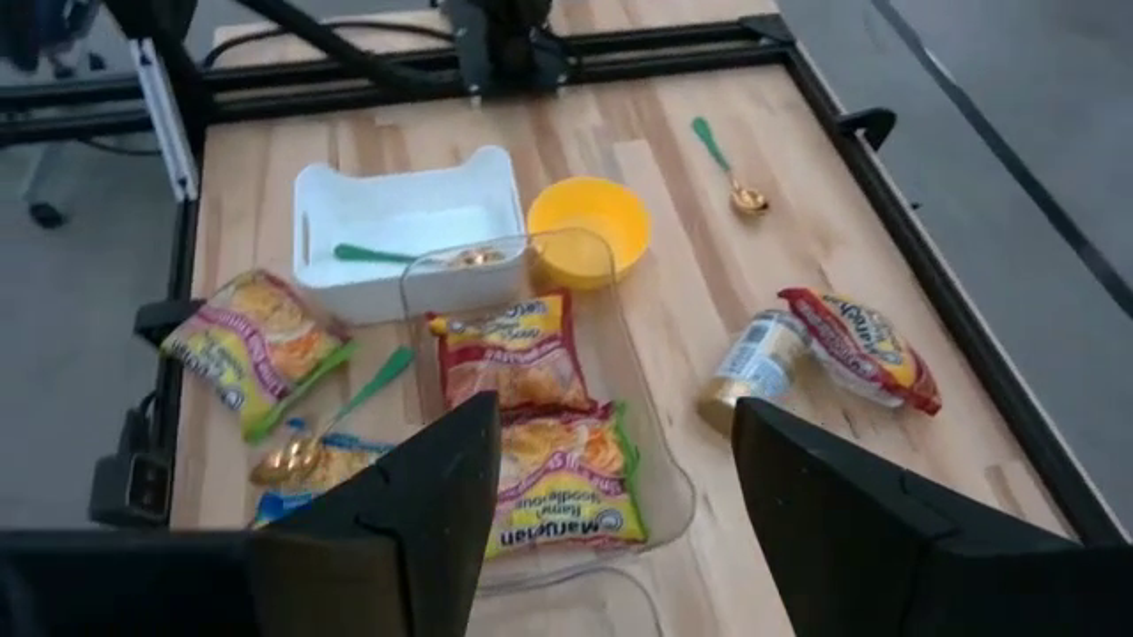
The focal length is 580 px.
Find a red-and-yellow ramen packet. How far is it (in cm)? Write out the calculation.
Position in the image: (505, 353)
Edge pixels: (441, 375), (575, 350)
Apparent size = sqrt((575 - 441)^2 + (375 - 350)^2) = 136 px
Actual size: about 11.4 cm
Distance = focal length * actual size / apparent size = 580 * 11.4 / 136 = 48.6 cm
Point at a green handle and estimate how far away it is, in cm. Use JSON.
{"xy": [701, 130], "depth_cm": 69.7}
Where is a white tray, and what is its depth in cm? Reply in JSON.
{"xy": [415, 213], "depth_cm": 59.8}
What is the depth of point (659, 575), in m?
0.448
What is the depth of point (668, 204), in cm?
63.5
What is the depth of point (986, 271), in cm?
172.4
